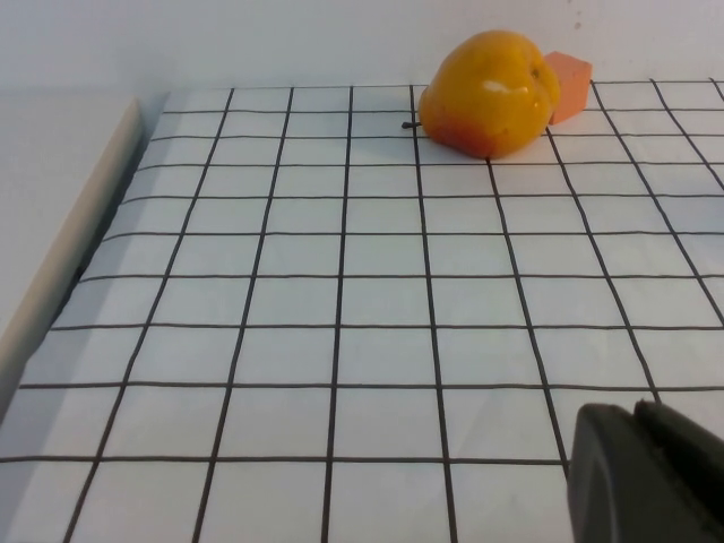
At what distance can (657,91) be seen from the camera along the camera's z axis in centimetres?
54.7

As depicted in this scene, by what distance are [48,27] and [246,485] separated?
0.411 metres

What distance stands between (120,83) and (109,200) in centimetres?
14.0

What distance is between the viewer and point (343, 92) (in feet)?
1.799

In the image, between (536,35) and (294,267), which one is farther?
(536,35)

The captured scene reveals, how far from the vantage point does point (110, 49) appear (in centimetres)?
53.2

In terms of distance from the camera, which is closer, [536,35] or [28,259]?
[28,259]

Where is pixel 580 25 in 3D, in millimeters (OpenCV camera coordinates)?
(167, -196, 535)

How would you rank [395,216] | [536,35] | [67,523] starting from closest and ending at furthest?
[67,523], [395,216], [536,35]

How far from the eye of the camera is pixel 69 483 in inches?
10.87

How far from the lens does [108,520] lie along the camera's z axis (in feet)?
0.865

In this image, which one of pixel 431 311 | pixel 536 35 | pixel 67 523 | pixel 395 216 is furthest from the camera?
pixel 536 35

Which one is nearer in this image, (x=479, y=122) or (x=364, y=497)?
(x=364, y=497)

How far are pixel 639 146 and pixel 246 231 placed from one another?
279mm

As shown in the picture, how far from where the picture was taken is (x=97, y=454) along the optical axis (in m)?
0.287

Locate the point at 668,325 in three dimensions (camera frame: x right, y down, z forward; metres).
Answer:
(0.151, 0.023, 0.344)

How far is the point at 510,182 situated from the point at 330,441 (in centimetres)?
23.1

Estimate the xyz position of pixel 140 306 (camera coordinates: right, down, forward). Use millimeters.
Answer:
(-115, 14, 357)

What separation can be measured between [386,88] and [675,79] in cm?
23.5

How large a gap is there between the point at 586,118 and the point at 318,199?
0.221 m

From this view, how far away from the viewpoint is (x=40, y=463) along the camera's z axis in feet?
0.931

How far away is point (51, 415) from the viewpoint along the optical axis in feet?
0.991

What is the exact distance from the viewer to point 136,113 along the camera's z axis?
0.536 metres
